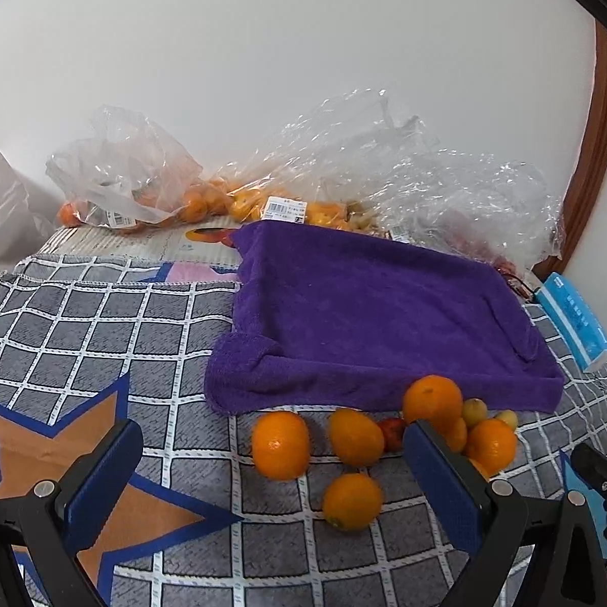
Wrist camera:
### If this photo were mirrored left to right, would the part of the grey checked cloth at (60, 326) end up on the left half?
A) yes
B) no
B) no

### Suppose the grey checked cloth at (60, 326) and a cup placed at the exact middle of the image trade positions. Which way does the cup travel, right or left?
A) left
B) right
A) left

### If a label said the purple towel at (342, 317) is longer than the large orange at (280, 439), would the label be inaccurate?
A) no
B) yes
A) no

